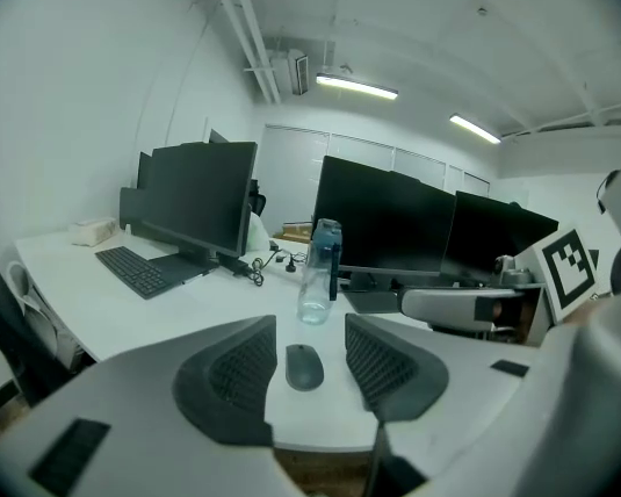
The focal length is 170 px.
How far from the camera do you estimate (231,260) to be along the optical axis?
670 mm

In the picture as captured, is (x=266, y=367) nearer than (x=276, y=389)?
Yes

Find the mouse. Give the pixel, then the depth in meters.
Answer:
(304, 369), 0.266 meters

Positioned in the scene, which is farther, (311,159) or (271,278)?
(311,159)

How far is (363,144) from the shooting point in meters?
2.68

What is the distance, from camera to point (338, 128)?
2.62 metres

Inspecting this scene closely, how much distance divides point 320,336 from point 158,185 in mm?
766

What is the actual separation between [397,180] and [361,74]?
3378 millimetres

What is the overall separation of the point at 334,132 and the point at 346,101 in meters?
0.68

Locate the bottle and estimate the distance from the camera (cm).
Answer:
[318,274], 39.6 cm

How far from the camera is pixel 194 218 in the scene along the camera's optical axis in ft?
1.59

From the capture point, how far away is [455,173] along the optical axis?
270.3 centimetres

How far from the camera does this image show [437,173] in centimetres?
273.4

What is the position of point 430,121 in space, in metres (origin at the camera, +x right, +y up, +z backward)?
(2.322, 2.382, -2.454)

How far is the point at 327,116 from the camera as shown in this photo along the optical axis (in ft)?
8.45

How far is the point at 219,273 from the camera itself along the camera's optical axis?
0.59 meters

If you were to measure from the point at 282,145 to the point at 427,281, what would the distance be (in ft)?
9.79

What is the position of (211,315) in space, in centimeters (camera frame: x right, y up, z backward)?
(-23.1, -16.2, -37.2)
